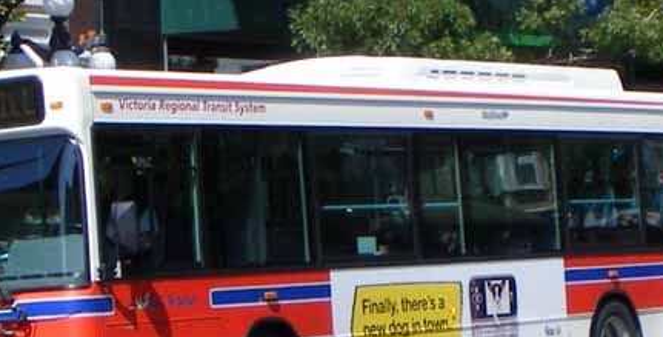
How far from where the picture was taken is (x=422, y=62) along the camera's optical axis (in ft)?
58.8

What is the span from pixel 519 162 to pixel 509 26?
8.62 metres

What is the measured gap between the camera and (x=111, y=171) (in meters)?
14.3

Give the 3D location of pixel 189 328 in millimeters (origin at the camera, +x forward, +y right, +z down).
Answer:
(14787, -1136, 1285)

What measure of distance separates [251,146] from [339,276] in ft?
4.91

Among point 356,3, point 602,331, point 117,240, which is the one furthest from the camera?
point 356,3

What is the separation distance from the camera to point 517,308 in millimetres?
18135

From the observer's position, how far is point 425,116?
57.4 feet

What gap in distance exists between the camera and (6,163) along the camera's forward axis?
14.3m

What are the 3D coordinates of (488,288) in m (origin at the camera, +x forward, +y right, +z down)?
(17.80, 1.51, 1.15)

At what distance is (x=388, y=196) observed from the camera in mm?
16958

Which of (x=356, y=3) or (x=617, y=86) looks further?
(x=356, y=3)

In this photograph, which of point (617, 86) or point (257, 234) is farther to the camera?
point (617, 86)

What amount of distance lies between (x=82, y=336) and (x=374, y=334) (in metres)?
3.61

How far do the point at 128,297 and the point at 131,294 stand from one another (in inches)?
1.7

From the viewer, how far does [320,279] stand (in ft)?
52.8

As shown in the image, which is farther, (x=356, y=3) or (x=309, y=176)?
(x=356, y=3)

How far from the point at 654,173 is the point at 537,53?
839cm

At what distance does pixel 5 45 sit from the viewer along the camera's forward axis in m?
21.7

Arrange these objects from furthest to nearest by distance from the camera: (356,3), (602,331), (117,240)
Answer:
(356,3)
(602,331)
(117,240)

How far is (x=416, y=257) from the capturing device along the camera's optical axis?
17.1m

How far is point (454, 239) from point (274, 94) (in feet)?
8.65

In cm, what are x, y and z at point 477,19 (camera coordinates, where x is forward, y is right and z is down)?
(2623, 206, -211)
